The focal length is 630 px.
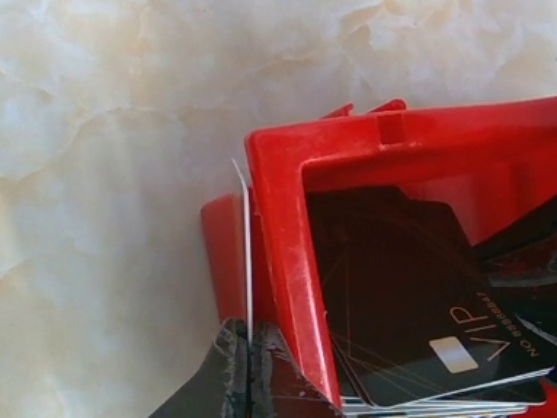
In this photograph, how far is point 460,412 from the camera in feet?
0.50

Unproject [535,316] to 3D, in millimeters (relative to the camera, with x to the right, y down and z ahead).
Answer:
(76, 32, 186)

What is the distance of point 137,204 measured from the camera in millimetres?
202

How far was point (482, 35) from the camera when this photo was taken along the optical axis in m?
0.27

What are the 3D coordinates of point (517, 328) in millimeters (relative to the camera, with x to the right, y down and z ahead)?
(65, 32, 171)

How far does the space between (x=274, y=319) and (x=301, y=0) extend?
0.14 metres

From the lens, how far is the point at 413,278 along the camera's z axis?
0.18 m

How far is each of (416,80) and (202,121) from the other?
3.54 inches

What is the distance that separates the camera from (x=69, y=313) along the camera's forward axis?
0.622ft

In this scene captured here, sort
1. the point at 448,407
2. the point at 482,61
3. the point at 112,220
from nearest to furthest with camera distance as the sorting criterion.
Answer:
the point at 448,407, the point at 112,220, the point at 482,61

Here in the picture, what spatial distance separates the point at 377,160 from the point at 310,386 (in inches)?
2.75

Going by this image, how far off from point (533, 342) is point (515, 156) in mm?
53

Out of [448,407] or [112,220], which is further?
[112,220]

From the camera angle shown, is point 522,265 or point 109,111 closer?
point 522,265

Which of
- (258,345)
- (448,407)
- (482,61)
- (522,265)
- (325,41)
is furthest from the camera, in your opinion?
(482,61)

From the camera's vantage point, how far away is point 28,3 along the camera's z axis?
0.644 ft

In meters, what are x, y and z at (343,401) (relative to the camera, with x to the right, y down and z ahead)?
(0.015, 0.045, 0.144)

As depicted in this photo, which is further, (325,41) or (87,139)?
(325,41)

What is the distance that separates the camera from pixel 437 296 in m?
0.17

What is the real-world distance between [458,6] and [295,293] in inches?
6.92

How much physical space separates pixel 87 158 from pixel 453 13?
0.519 ft

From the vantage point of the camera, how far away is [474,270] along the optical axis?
0.19m

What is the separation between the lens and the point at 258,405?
95 mm
